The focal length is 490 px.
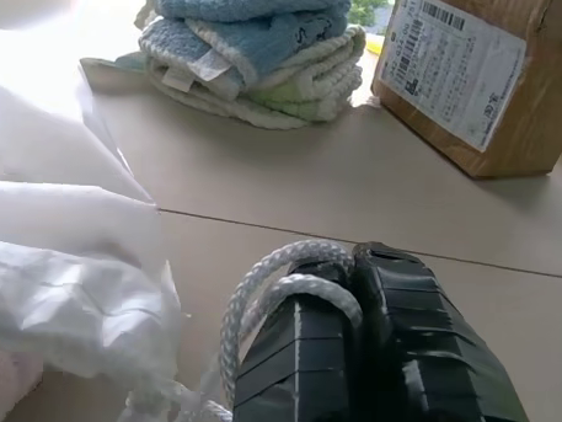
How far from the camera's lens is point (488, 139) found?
0.299 metres

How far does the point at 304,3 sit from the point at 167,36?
0.299ft

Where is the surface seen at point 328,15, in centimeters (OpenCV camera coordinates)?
(3.3, -13.3, 32.9)

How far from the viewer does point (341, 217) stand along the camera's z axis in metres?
0.257

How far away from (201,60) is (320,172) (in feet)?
0.334

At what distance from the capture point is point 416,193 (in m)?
0.288

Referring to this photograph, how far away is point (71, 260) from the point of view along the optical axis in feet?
0.350

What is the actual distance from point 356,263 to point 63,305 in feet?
0.185

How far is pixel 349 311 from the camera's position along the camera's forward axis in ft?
0.235

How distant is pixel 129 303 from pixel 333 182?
0.194 m

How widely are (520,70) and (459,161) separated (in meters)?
0.069

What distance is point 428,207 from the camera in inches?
10.94

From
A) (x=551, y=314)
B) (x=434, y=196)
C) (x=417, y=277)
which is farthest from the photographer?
(x=434, y=196)

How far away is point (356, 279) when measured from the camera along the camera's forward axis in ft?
0.264

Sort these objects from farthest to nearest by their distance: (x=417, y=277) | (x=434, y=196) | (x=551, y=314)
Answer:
1. (x=434, y=196)
2. (x=551, y=314)
3. (x=417, y=277)

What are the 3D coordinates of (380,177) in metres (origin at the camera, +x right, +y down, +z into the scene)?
(0.062, -0.020, 0.297)

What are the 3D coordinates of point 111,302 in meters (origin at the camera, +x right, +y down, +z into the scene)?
(-0.036, 0.019, 0.103)

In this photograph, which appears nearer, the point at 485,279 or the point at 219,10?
the point at 485,279

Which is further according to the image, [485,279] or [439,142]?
[439,142]

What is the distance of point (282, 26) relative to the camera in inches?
12.13

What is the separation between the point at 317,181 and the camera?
0.928ft

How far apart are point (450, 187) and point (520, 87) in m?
0.071

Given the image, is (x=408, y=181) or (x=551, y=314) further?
(x=408, y=181)
